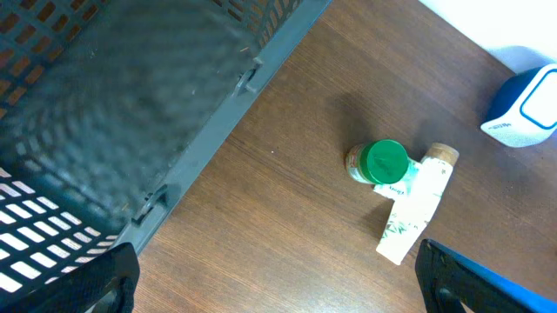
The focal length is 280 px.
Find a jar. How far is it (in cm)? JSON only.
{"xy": [378, 161], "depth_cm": 40.6}
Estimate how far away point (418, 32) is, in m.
0.523
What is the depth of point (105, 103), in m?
0.430
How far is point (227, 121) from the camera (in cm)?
21.5
